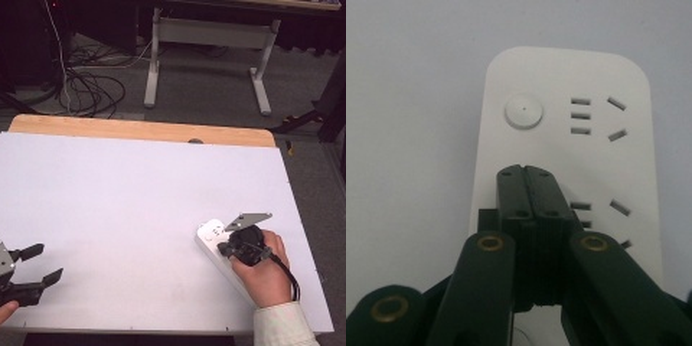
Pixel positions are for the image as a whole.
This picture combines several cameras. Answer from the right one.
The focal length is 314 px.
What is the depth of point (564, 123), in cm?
11.7
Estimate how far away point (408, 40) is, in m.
0.165
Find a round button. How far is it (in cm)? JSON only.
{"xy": [524, 111], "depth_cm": 11.7}
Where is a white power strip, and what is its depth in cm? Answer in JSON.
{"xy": [584, 155], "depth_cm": 11.4}
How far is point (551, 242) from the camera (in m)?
0.073
